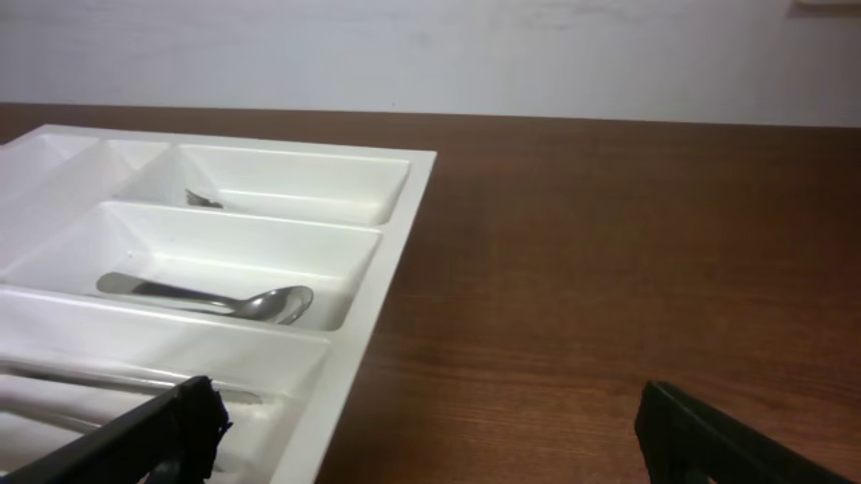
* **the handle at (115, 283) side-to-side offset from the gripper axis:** left: 24.9 centimetres
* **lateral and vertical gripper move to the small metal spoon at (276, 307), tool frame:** left: 10.7 centimetres and down: 10.0 centimetres
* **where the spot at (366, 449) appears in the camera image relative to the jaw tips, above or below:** below
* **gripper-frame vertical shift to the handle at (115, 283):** down: 10.2 centimetres
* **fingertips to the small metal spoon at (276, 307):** 23.9 centimetres
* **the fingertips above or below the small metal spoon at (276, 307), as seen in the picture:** below
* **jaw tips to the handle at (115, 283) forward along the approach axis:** 22.5 centimetres
